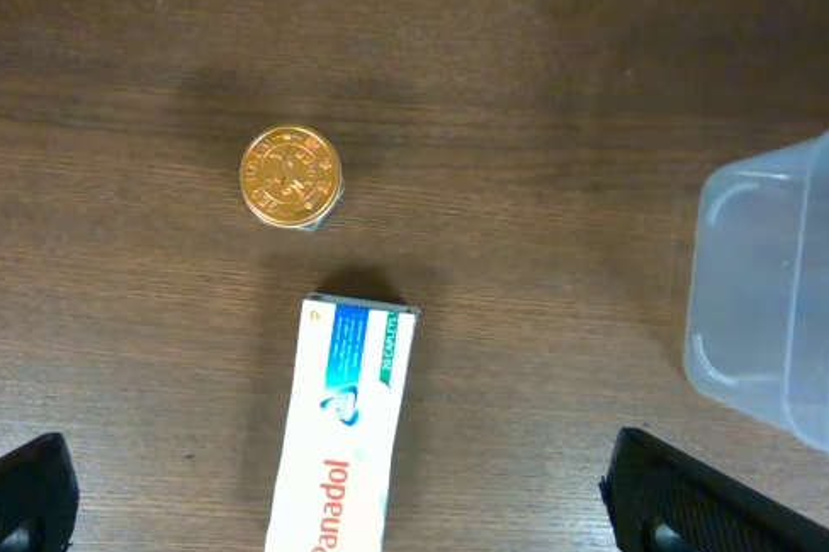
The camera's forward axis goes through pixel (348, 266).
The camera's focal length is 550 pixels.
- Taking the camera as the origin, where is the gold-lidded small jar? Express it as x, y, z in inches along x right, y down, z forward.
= (-0.9, -1.5, 8.4)
